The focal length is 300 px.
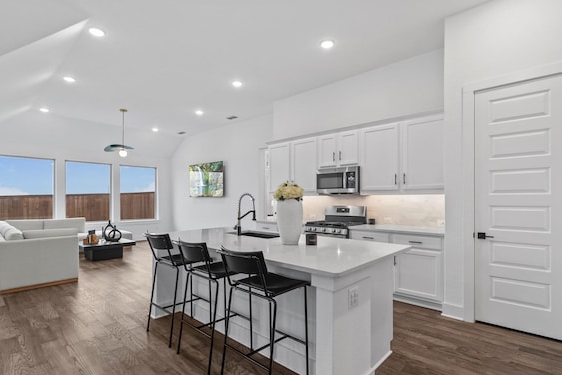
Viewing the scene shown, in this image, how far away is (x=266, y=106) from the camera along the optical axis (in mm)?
6245

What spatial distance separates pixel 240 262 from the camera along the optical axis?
1930mm

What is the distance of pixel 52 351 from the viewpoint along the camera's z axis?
254 cm

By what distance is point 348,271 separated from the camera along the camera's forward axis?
65.9 inches

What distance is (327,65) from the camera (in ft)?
14.2

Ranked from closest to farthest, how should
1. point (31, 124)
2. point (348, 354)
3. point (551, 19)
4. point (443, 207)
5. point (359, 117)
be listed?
point (348, 354)
point (551, 19)
point (443, 207)
point (359, 117)
point (31, 124)

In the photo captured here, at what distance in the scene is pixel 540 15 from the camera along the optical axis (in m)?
2.79

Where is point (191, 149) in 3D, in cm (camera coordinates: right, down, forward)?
(-266, -112, 901)

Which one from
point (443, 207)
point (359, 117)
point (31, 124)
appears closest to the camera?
point (443, 207)

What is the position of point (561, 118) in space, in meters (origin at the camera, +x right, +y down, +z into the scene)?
(2.43, -0.60, 2.66)

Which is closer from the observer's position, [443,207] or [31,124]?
[443,207]

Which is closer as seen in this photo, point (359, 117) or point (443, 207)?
point (443, 207)

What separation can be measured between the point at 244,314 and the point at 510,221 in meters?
2.66

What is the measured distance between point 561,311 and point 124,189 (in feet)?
31.6

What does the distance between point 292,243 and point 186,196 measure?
7.25 metres

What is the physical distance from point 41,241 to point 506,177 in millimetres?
5931

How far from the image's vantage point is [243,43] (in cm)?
374

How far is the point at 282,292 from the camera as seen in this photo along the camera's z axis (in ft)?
6.20

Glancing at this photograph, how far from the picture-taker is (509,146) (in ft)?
9.56

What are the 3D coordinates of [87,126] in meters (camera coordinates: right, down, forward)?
(-4.90, -1.54, 7.68)

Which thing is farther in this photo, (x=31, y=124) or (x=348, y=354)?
(x=31, y=124)

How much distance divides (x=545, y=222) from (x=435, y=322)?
1.38 metres

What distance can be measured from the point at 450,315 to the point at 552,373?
3.38 feet
